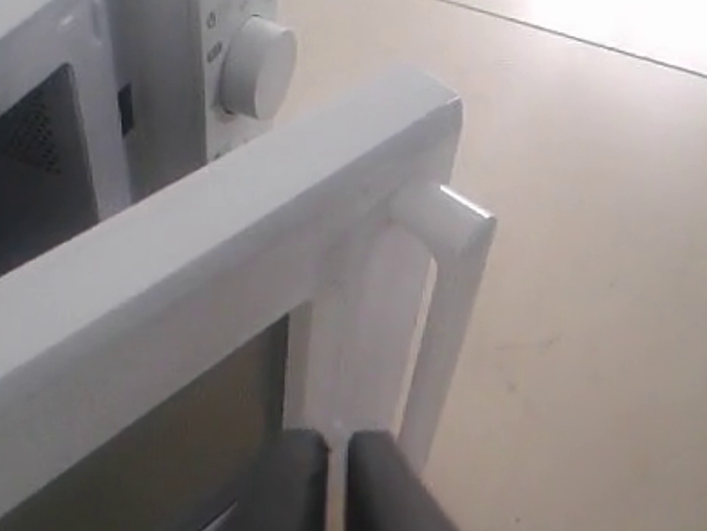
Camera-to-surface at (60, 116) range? 36.1 centimetres
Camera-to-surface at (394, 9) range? 79.7 centimetres
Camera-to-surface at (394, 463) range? 10.4 centimetres
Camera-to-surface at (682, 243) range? 62.9 centimetres
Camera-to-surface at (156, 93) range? 38.7 centimetres
